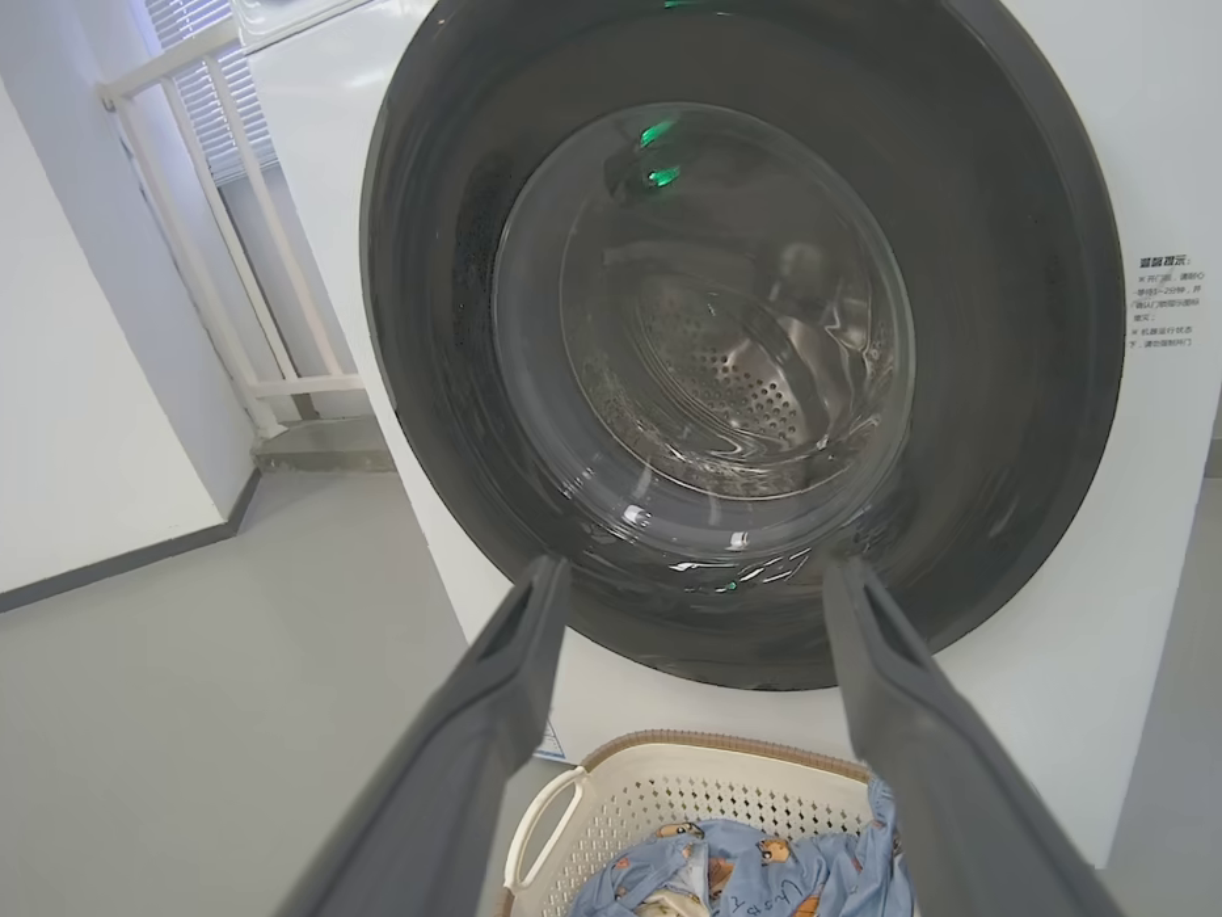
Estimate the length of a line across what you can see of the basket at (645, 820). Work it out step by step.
True size ≈ 24.2 cm
Edges: (505, 872), (822, 755)
Size in pixels = √((822 - 505)² + (872 - 755)²) = 338 px
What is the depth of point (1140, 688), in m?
0.385
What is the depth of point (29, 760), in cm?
82.9
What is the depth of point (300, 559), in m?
1.238
